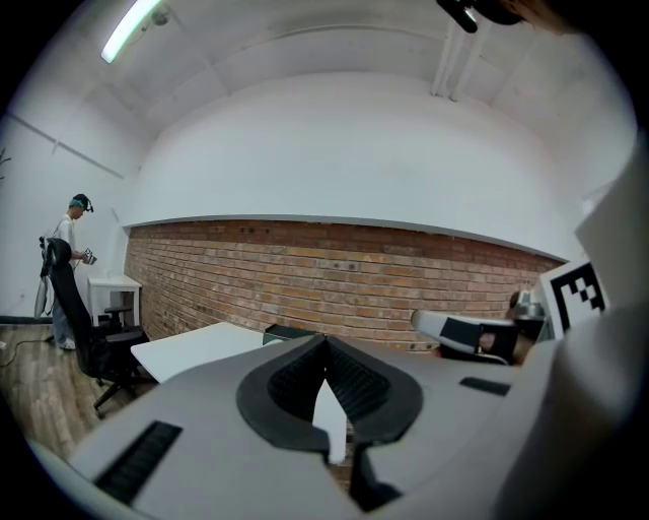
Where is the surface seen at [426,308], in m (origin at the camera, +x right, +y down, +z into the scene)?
(0.570, 0.269, 0.745)

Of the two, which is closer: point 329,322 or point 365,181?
point 365,181

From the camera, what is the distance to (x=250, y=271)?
0.903 m

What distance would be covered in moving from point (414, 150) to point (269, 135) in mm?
959

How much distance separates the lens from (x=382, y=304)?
78.1 centimetres

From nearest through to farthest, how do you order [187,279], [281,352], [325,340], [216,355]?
1. [281,352]
2. [325,340]
3. [216,355]
4. [187,279]

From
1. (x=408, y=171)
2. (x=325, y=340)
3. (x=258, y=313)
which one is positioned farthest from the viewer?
(x=258, y=313)

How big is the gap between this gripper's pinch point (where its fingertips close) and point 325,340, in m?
0.013

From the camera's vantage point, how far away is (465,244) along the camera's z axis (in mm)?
757

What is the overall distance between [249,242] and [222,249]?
0.770 feet

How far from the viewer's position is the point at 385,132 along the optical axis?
29.23 inches

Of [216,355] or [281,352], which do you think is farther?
[216,355]

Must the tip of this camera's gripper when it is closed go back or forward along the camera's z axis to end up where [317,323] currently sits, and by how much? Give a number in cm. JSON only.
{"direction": "forward", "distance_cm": 69.9}

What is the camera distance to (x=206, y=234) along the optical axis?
998 millimetres

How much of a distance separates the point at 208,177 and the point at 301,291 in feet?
3.574

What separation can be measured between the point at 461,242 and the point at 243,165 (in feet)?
4.902

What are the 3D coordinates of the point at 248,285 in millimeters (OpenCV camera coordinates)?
(-470, 161, 892)

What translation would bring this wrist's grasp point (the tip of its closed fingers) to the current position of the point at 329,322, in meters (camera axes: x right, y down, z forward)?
(0.017, 0.288, 0.693)

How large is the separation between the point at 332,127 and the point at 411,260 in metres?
0.966

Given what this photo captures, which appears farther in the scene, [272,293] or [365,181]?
[272,293]

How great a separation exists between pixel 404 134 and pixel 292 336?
52.09 inches

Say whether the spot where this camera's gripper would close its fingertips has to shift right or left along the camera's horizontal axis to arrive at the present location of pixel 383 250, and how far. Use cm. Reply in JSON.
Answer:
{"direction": "right", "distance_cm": 32.2}

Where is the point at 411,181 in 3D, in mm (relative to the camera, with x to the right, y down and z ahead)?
(458, -417, 695)

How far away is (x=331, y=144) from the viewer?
2.592 feet

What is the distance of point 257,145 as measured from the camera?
873 mm

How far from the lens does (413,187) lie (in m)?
0.691

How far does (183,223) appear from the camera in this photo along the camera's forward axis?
3.478 ft
